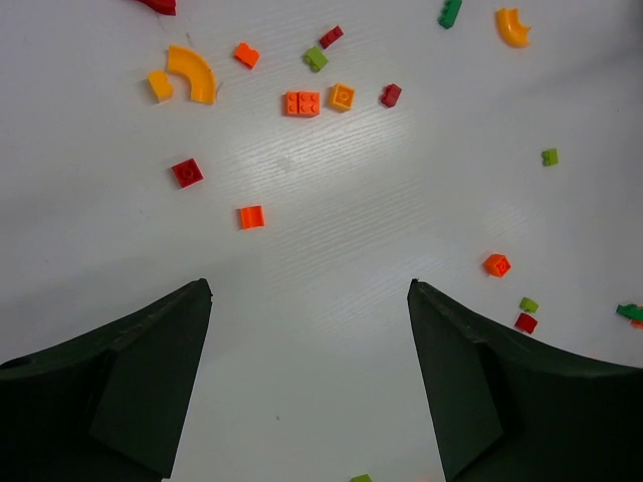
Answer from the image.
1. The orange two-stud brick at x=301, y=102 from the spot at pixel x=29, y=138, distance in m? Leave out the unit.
0.178
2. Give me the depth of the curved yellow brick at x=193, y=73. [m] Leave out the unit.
0.268
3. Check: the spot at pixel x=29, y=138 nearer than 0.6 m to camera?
Yes.
